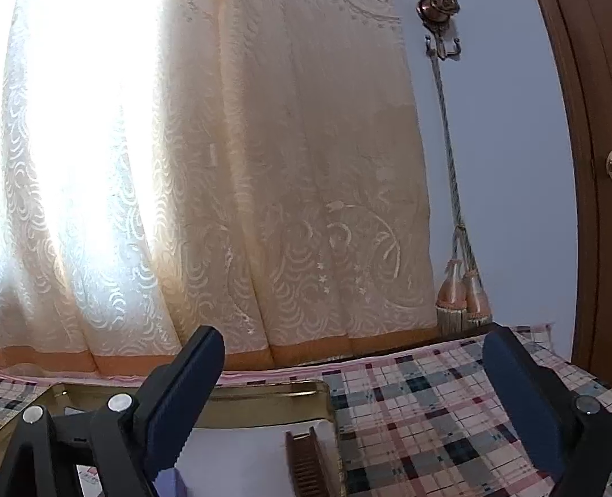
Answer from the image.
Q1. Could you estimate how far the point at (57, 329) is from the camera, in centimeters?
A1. 38.0

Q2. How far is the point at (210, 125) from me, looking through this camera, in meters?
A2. 0.346

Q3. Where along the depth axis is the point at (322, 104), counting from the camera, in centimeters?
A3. 34.6

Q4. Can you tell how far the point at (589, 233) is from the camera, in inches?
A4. 19.0

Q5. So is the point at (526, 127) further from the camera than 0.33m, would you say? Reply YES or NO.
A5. YES

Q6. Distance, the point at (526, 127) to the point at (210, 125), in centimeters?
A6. 46.1

